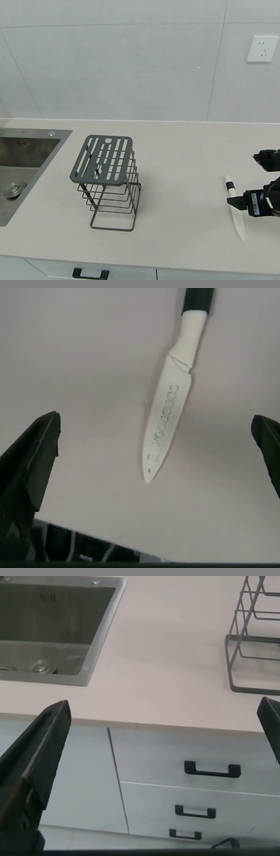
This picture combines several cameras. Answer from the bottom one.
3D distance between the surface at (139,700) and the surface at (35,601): 0.502 metres
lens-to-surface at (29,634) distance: 0.763 metres
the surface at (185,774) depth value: 0.483 metres
